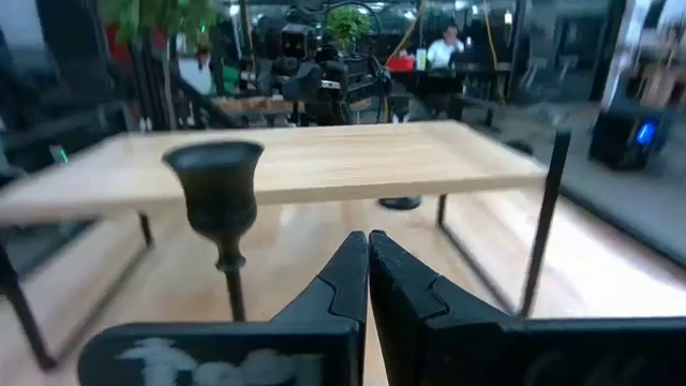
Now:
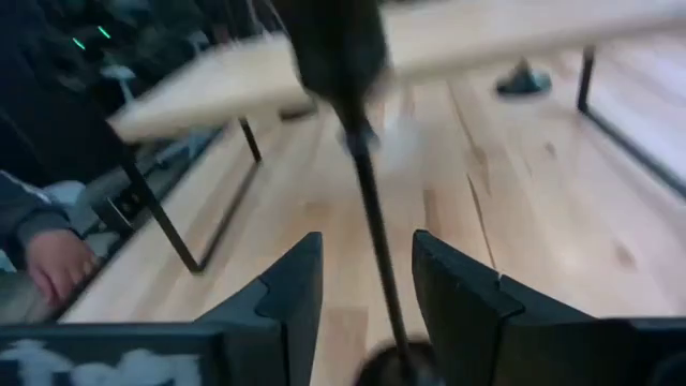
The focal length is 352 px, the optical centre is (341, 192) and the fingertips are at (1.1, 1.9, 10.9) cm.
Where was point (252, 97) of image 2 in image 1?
[154, 192]
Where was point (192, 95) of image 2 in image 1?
[90, 180]
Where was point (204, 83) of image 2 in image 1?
[105, 168]
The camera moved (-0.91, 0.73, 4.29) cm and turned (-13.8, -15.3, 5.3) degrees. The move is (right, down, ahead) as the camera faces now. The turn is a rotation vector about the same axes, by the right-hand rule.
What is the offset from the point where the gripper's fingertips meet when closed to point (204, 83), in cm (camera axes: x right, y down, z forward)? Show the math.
Same point in image 1: (105, 168)
Lens distortion: small, but the shift is too small to rely on once the turn is undone
Depth ≈ 27.3 cm
Right of the camera ≈ -10.7 cm
Down from the camera ≈ -8.6 cm
Offset = (right, down, depth) - fingertips = (-10.7, -8.6, 27.3) - (1.1, 1.9, 10.9) = (-11.8, -10.5, 16.4) cm
Between the fingers? no
